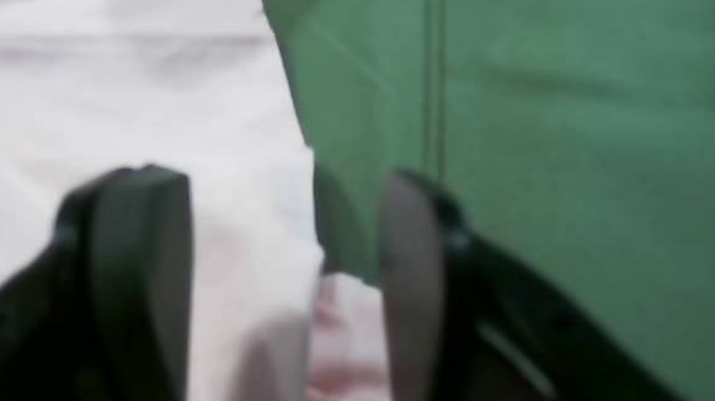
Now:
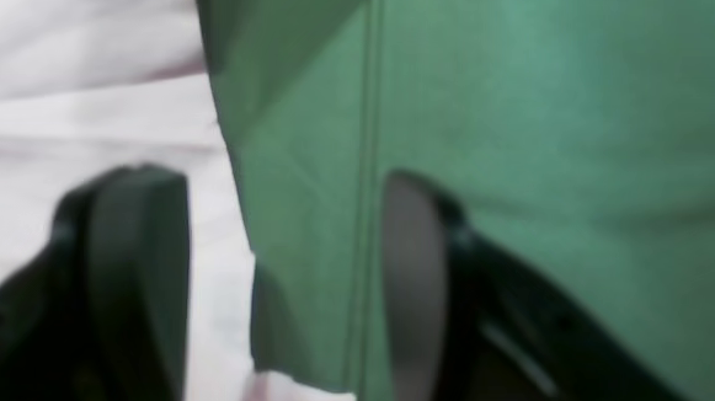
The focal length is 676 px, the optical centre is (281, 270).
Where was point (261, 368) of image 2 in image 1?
[327, 267]
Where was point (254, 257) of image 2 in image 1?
[311, 151]
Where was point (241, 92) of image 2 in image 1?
out of view
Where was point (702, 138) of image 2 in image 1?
out of view
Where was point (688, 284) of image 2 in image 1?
out of view
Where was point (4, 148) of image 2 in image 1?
[30, 47]
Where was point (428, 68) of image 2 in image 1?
out of view
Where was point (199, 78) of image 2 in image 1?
out of view
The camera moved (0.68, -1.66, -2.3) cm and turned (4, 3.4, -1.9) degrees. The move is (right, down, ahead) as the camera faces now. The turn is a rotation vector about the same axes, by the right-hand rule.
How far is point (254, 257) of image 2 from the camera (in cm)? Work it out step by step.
Match in image 1: (311, 151)
Lens distortion: small
With the camera's turn undone = (311, 151) rotated by (-4, -3.4, 1.9) degrees = (274, 200)
Shift in y = 200 - 257 = -57 px
Pixels from centre = 200 - 270 = -70 px
Depth = (focal length * move down - pixels from centre * move ahead) / shift = (676 * (-1.66) - (-70) * (-2.3)) / (-57) = (-1122.16 - 161) / (-57) = -1283.16 / (-57) = 22.5 cm
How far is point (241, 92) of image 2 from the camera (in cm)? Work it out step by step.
Match in image 1: out of view, so can't triangulate
Estimated depth: about 26.6 cm
